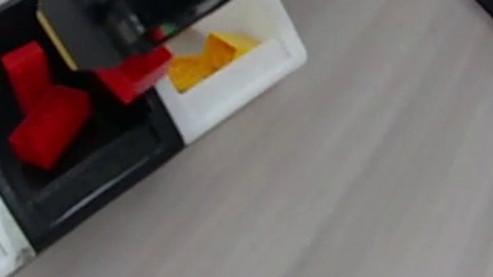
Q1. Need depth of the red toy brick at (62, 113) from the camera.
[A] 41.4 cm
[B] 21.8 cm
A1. A

